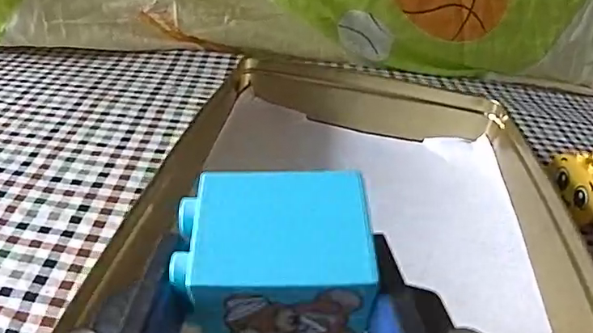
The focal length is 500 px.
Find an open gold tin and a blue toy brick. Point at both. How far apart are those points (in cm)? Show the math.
Open gold tin: at (544, 220), depth ≈ 23.4 cm
Blue toy brick: at (282, 262), depth ≈ 9.5 cm
Difference across the image ≈ 14.7 cm
Depth difference = 23.4 − 9.5 = 13.9 cm
Straight-line distance = √(difference across the image² + depth difference²) = √(14.7² + 13.9²) = 20.2 cm
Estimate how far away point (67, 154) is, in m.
0.311
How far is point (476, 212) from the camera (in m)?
0.288
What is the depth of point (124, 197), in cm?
27.9
